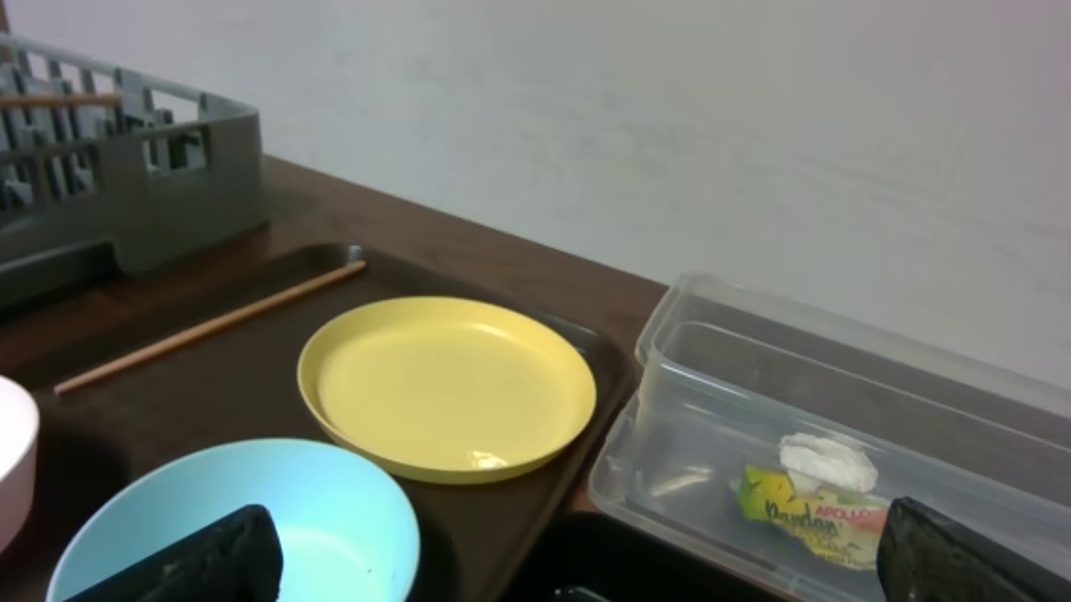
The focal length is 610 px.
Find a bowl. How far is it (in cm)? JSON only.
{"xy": [2, 404], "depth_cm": 26.1}
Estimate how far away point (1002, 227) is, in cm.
49.5
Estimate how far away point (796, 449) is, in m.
0.31
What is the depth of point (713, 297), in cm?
35.9
